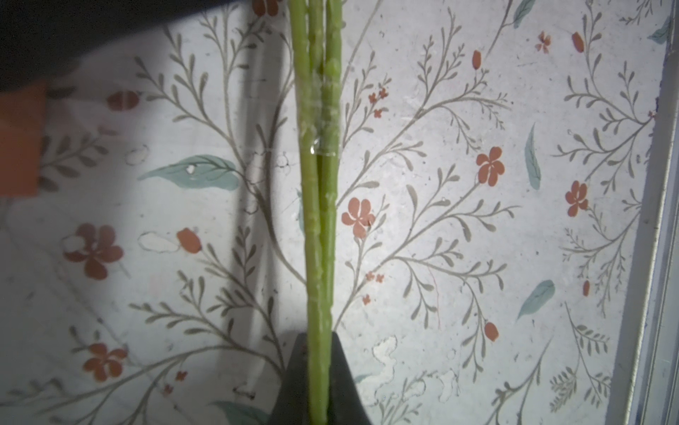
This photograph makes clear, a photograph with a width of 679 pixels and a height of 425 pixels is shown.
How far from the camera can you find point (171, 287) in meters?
0.085

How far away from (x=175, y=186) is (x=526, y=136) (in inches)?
6.38

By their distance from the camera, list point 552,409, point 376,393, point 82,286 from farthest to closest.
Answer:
point 552,409 → point 376,393 → point 82,286

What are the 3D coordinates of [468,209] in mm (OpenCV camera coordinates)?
(69, -1, 113)

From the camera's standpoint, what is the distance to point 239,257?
0.090 metres

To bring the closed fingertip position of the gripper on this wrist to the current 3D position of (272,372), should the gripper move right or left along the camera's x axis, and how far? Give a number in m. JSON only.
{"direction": "left", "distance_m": 0.020}

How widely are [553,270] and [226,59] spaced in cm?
18.5

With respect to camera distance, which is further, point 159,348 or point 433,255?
point 433,255

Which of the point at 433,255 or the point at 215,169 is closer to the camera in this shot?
the point at 215,169

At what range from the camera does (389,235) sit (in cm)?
10.4

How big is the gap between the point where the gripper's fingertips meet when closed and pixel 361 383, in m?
0.027

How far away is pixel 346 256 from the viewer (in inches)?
3.92

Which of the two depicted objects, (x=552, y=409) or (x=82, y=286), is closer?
(x=82, y=286)

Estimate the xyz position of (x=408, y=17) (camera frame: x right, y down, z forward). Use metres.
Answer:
(0.038, -0.079, 0.104)

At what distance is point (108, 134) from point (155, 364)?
0.077 meters

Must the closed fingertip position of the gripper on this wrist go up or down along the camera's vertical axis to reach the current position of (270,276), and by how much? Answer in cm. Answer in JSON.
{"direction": "up", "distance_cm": 2.6}

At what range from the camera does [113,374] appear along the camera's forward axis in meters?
0.082

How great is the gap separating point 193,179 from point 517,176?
0.150 metres

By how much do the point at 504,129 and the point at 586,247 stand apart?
0.274 feet

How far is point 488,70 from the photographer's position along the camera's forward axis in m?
0.115

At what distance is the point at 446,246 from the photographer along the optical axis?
4.37 inches

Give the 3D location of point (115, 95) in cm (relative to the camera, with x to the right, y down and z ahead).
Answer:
(-7.0, -3.6, 8.0)

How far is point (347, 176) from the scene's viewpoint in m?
0.099

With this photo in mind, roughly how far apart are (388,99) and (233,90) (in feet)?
0.206

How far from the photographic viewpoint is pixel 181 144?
0.085 metres

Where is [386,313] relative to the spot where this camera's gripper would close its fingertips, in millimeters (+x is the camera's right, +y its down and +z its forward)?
(28, -8, 10)

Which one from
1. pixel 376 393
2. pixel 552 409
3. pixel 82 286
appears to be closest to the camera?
pixel 82 286
